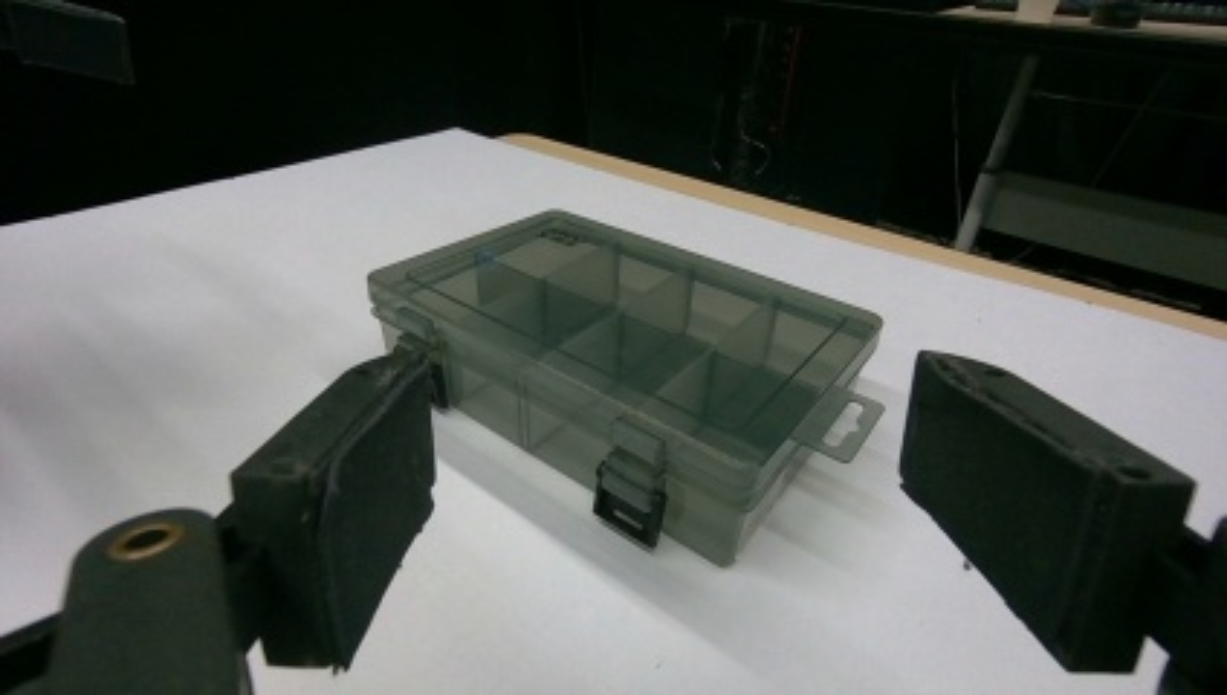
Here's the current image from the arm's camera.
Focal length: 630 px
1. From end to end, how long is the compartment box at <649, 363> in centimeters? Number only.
21.1
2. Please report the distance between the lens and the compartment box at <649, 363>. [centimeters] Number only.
28.5
